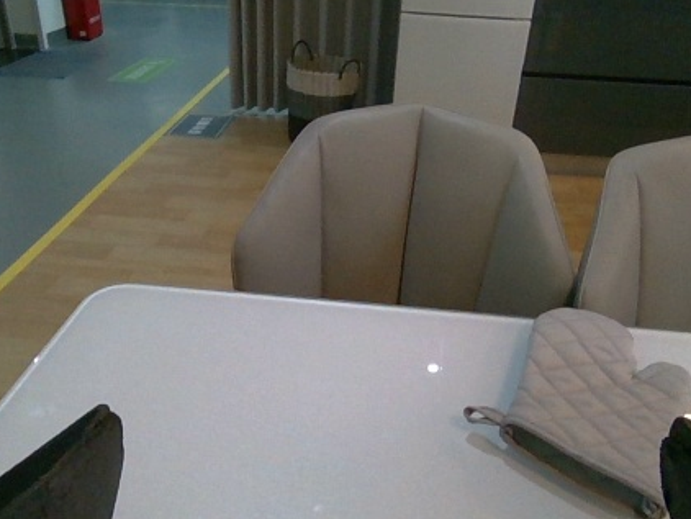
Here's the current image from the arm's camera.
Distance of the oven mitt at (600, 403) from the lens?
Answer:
Approx. 0.590 meters.
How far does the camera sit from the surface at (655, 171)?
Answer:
Approx. 0.867 meters.
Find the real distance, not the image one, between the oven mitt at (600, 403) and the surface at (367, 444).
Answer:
Approx. 0.214 meters.
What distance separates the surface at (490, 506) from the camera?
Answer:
Approx. 0.519 meters.
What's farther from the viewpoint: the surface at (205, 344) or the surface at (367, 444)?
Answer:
The surface at (205, 344).
